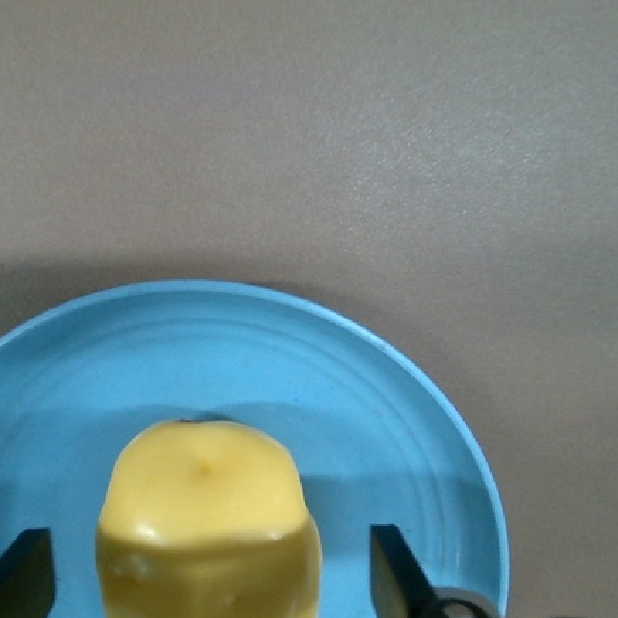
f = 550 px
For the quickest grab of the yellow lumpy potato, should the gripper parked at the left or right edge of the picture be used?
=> Left.
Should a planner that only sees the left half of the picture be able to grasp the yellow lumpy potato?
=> Yes.
